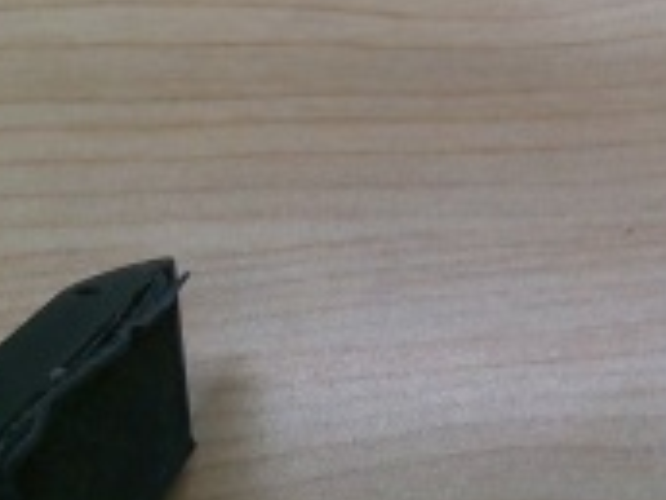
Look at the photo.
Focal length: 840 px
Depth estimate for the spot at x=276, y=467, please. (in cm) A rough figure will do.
About 10 cm.
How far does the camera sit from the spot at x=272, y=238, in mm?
About 118 mm.
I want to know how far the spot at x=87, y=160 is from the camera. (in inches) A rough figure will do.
About 5 in.
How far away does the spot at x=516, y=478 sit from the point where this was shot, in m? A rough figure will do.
About 0.10 m.
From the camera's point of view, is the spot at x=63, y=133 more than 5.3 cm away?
Yes.
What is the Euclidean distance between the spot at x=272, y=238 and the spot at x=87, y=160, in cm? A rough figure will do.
About 3 cm.
